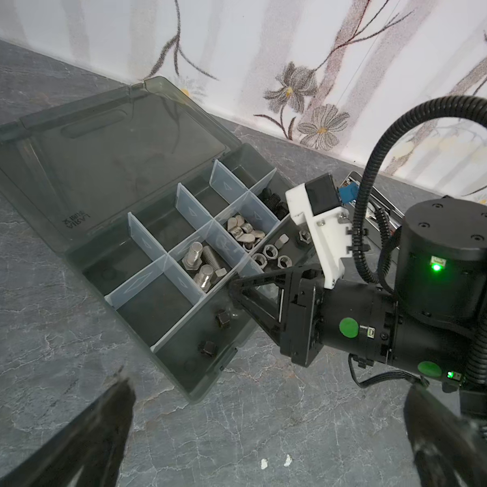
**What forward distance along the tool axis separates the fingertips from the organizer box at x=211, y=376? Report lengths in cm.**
Approx. 13.5 cm

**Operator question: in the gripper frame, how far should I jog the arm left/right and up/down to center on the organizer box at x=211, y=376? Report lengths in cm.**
Left by 5.7 cm and down by 16.0 cm

